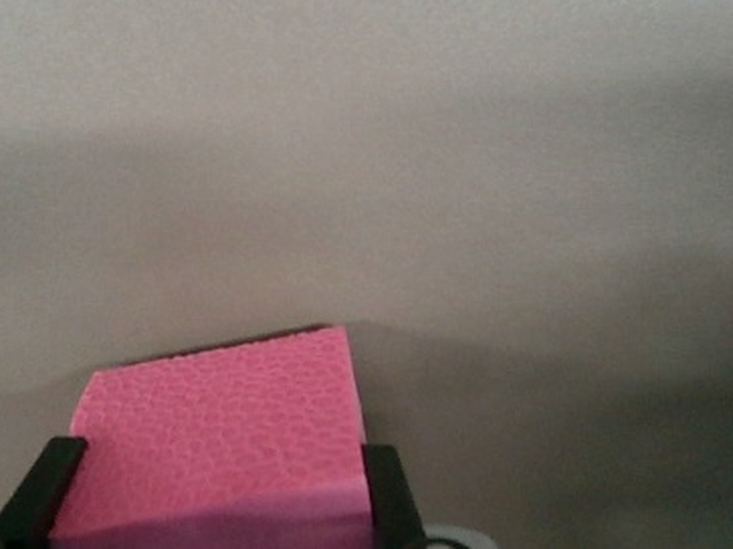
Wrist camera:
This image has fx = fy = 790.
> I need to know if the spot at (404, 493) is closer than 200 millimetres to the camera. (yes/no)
yes
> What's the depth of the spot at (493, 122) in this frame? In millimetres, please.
172 millimetres
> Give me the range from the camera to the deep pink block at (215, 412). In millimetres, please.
150 millimetres
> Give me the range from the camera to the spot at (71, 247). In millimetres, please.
172 millimetres
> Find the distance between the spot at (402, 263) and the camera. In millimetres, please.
181 millimetres
